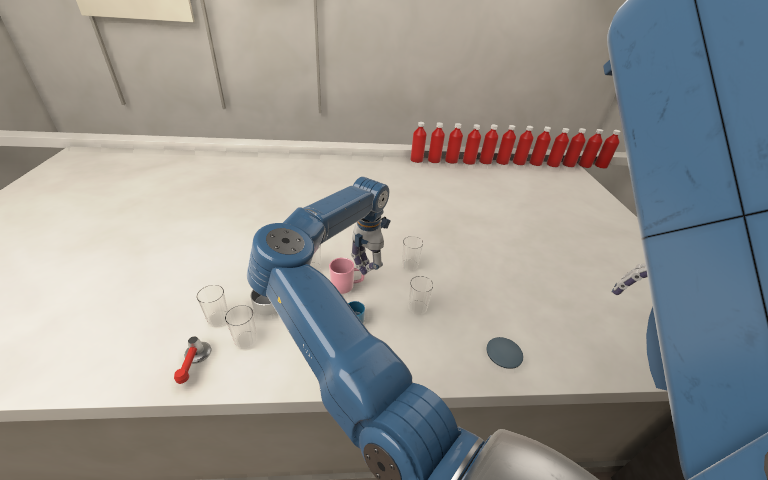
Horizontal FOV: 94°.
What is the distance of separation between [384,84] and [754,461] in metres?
2.64

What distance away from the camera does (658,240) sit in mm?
179

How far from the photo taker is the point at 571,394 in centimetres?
97.7

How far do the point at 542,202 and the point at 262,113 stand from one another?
1.96 m

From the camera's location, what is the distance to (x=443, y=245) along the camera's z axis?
1462 mm

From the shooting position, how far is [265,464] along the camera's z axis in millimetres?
1286

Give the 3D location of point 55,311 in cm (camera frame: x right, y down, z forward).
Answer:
(-98.7, 21.5, 108.3)

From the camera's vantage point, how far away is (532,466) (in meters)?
0.35

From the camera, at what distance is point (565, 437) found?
1.31 m

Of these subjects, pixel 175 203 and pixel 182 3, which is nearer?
pixel 175 203

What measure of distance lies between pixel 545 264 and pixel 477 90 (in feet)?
5.38

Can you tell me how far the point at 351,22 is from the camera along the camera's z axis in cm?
226.3

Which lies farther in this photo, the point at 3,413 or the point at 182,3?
the point at 182,3

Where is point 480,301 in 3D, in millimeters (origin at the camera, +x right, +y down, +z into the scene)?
(329, 209, 1228)

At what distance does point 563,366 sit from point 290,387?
77.0cm

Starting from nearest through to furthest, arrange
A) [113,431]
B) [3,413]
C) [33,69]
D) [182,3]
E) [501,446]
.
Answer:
[501,446] → [3,413] → [113,431] → [182,3] → [33,69]

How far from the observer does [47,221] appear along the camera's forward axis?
1423 millimetres

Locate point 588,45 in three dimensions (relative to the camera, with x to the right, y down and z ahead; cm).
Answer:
(137.9, -131.2, 243.2)

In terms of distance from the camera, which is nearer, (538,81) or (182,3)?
(182,3)

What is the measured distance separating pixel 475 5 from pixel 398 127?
89.4 centimetres

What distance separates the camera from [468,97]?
8.504 feet

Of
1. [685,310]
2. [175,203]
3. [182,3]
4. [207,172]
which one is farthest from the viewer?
[182,3]

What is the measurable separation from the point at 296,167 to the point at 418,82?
116.0 centimetres
